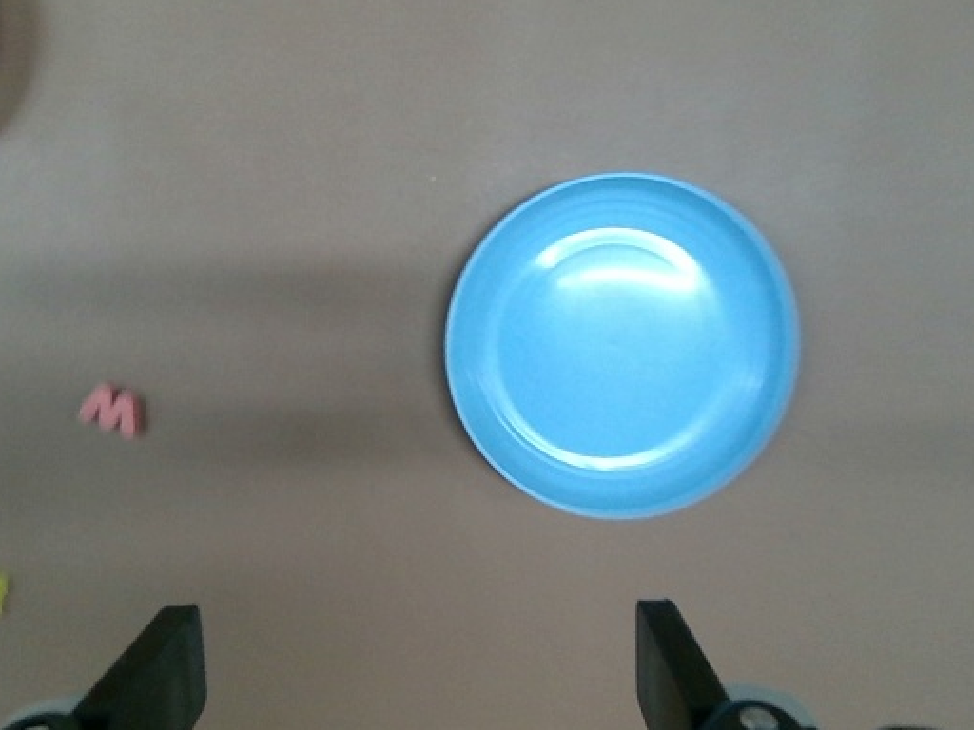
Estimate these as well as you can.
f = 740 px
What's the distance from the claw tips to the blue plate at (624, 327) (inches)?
11.7 inches
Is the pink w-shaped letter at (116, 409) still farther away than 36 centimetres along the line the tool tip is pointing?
no
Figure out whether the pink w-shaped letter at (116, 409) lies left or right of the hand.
left
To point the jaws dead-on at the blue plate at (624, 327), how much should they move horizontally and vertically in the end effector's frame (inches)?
4.1 inches right, then 1.5 inches up
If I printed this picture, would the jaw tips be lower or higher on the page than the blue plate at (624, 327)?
lower
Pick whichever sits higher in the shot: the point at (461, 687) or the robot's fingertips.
the robot's fingertips
